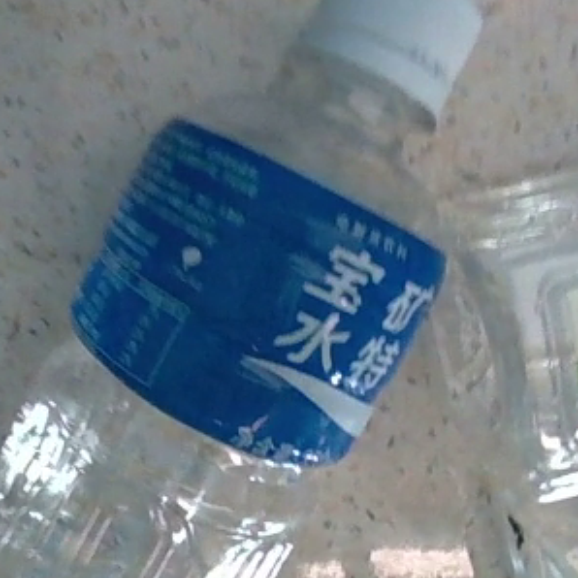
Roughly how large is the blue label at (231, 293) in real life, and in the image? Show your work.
True size ≈ 5.9 cm
Opposite edges: (109, 229), (390, 376)
Apparent size = √((390 - 109)² + (376 - 229)²) = 317 px
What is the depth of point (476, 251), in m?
0.183
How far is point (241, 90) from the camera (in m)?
0.179
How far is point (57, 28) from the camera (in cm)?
17.8
